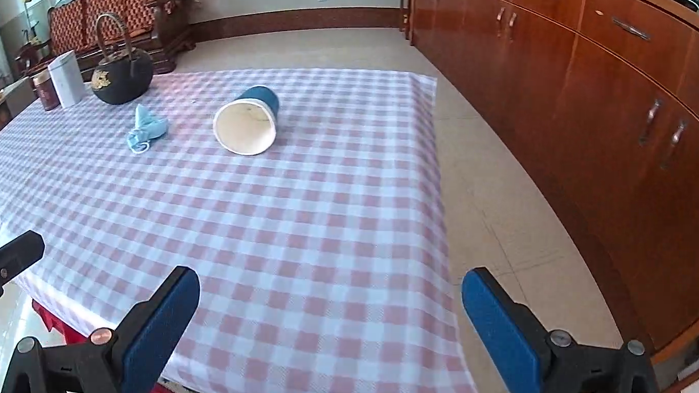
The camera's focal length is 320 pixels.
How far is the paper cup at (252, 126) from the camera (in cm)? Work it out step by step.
Actual span ≈ 6.8 cm
Edges: (234, 99), (267, 148)
Span in pixels = √((267 − 234)² + (148 − 99)²) = 59 px
Distance from the camera = focal length × actual span ÷ span in pixels = 320 × 6.8 ÷ 59 = 36.9 cm
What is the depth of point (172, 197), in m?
0.317
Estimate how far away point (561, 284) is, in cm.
66.5
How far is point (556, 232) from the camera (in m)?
0.801
